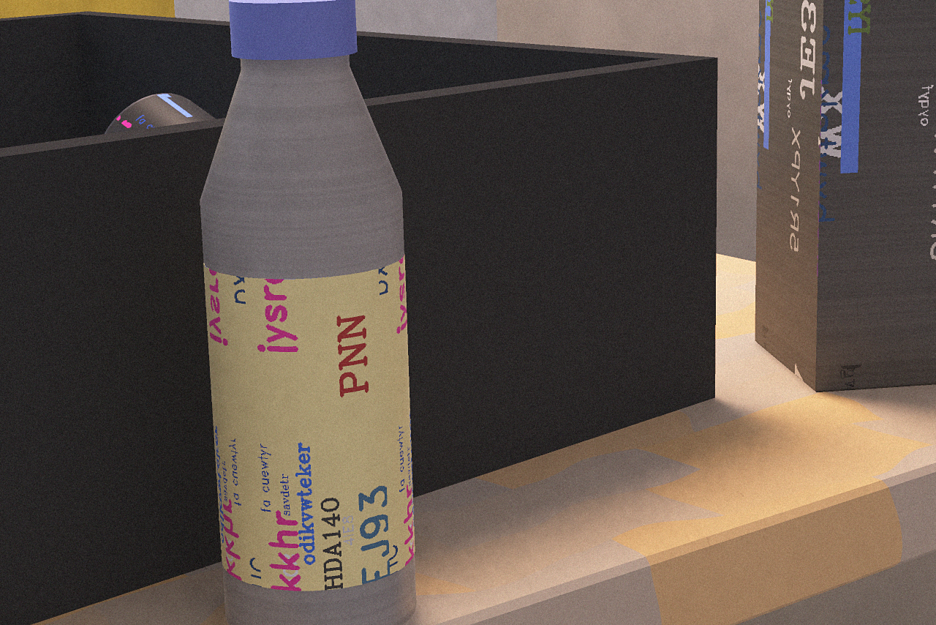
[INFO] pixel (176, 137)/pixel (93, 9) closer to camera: pixel (176, 137)
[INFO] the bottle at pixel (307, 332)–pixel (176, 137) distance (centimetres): 7.7
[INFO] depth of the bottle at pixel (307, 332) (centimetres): 42.5
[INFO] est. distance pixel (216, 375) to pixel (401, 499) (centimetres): 5.5
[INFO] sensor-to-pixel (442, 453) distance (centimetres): 55.4
